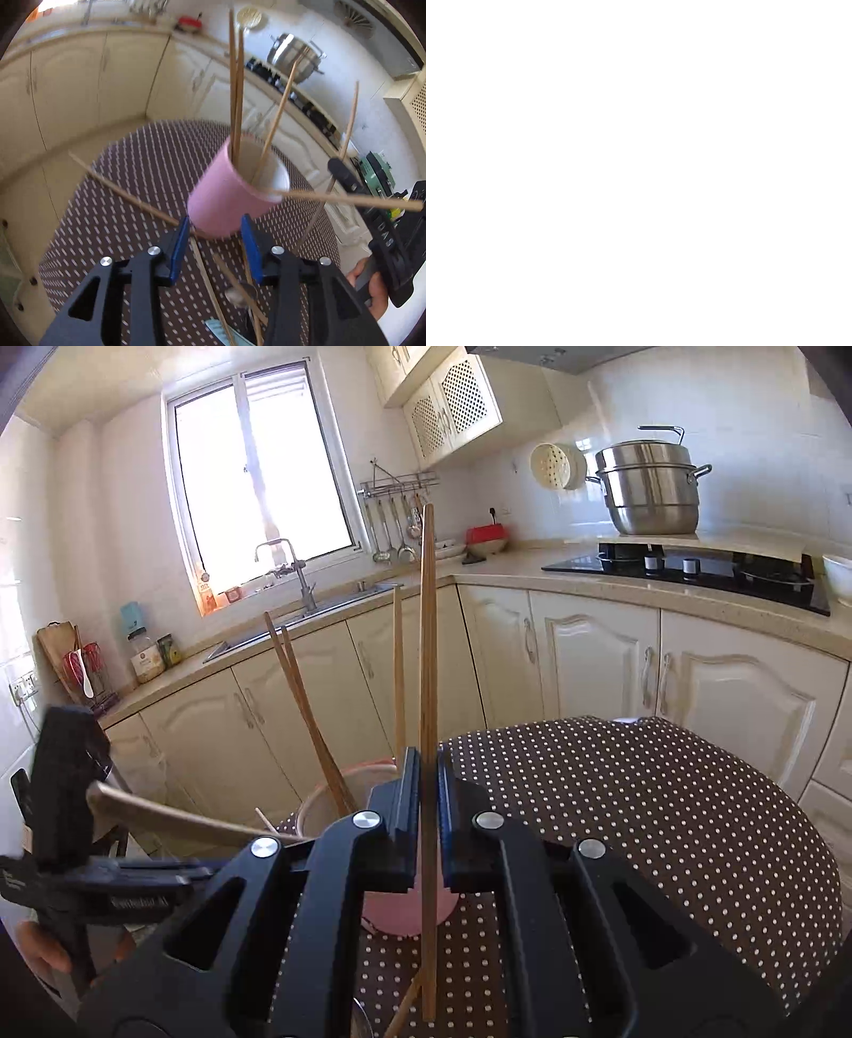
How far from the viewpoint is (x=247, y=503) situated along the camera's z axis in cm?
134.8

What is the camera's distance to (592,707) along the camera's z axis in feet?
2.602

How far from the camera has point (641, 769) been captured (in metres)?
0.264

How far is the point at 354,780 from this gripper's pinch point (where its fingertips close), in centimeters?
10.2

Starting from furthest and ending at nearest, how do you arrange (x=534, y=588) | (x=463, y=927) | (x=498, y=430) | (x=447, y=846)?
1. (x=498, y=430)
2. (x=534, y=588)
3. (x=463, y=927)
4. (x=447, y=846)

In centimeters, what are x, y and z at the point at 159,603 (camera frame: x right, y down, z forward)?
(-132.9, -34.5, 118.9)

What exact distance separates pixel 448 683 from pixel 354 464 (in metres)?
1.227

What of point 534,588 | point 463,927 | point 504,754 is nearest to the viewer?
point 463,927

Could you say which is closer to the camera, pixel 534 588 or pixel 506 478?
pixel 534 588

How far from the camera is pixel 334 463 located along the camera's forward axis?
146.1 centimetres

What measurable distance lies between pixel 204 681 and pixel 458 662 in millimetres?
966

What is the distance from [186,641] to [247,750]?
748 millimetres

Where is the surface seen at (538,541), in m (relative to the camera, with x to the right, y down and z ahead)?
(0.546, -0.661, 1.490)

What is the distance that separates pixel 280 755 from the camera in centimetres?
110.1

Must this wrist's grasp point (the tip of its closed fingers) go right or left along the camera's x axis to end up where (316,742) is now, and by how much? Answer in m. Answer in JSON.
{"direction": "left", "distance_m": 0.076}

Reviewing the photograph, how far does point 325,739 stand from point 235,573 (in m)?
1.002

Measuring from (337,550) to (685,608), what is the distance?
158.3 cm

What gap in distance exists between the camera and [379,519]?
157.3 cm

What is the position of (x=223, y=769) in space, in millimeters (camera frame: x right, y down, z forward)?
(-768, 361, 1021)

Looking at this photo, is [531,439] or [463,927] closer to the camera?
[463,927]

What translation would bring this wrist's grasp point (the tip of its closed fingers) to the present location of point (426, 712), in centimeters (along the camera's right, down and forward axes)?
(-0.2, -2.1, 0.4)

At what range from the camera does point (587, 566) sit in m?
0.754

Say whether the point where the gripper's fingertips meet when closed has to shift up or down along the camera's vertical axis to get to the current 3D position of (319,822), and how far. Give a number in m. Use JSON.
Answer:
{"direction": "down", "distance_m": 0.061}

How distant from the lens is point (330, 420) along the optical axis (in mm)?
1338

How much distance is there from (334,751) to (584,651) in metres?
0.939

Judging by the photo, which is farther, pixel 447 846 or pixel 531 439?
pixel 531 439

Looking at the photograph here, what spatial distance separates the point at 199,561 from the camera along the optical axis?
1.305m
